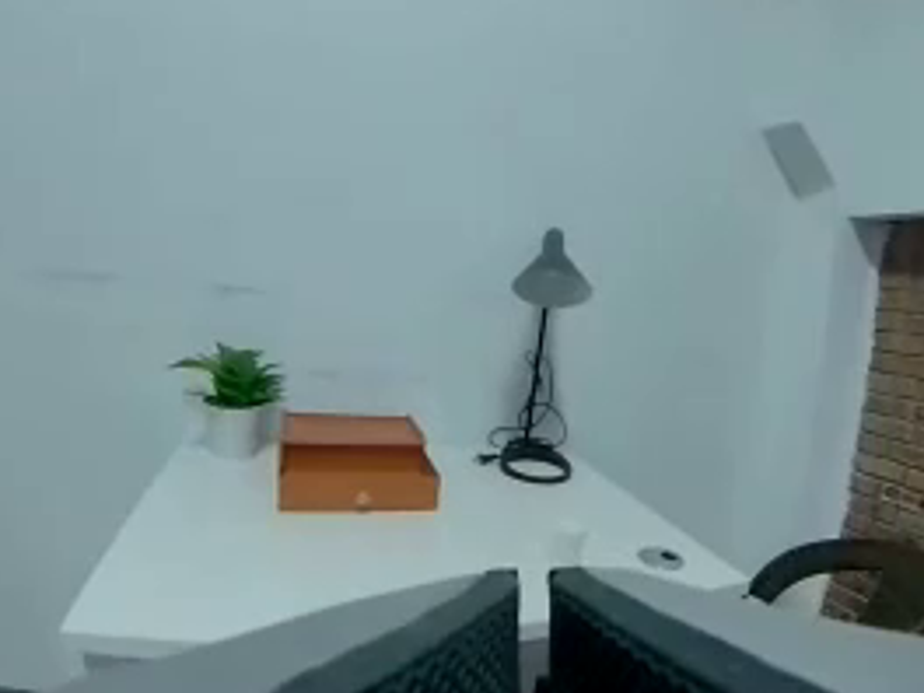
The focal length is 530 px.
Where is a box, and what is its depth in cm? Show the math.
Location: (372, 453)
Edge pixels: (281, 463), (432, 463)
Size in the image = 432 - 281 = 151 px
Physical size ≈ 25.7 cm
Distance = focal length * physical size / size in the image = 530 * 25.7 / 151 = 90.2 cm
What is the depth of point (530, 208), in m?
1.156
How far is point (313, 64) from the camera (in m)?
0.953
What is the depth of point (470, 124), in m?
1.086
